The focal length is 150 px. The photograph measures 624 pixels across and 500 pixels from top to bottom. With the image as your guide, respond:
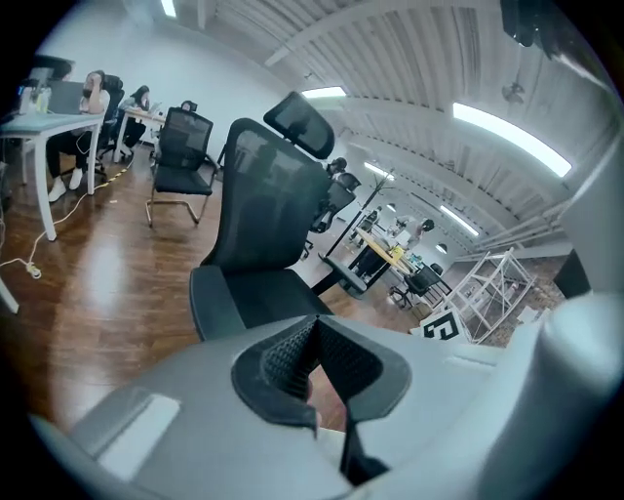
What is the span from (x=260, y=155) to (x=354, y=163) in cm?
460.4

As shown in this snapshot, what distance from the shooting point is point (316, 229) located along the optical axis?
185.1 cm

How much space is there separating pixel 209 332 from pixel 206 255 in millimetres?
1140

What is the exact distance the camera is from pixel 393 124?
221.8cm

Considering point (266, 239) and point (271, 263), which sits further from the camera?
point (271, 263)

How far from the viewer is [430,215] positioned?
3.940 meters

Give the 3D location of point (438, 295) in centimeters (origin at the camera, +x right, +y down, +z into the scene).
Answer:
(333.5, 130.4, 312.5)

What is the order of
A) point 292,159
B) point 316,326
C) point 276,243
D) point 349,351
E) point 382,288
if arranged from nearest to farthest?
point 349,351 → point 316,326 → point 292,159 → point 276,243 → point 382,288

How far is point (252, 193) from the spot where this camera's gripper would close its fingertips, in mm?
464

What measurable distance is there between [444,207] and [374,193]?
96.27 inches

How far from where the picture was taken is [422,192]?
12.562 ft

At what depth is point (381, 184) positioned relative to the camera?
6.190ft

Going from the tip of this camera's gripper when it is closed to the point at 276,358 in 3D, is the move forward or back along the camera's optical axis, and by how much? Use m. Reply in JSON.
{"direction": "back", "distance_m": 0.045}

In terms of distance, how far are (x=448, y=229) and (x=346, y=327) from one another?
18.763 feet

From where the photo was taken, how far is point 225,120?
2.018 m

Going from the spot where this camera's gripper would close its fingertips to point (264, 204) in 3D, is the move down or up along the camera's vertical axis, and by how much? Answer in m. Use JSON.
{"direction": "up", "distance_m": 0.204}

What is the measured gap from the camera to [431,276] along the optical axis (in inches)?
103.52

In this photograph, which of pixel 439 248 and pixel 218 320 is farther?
pixel 439 248

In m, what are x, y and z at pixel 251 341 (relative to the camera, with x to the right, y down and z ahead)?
(-0.033, 0.051, 0.068)

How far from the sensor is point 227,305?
252mm

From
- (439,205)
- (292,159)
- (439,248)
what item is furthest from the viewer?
(439,248)

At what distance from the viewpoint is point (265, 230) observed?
546mm

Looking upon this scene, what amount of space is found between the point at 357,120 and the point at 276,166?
3.939 metres

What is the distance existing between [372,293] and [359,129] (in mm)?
4107

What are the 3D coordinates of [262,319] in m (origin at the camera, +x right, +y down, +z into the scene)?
(-0.176, 0.257, 0.470)

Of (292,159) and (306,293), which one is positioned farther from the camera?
(306,293)

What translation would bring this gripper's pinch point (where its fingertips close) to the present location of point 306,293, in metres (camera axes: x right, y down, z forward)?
(-0.039, 0.172, 0.578)
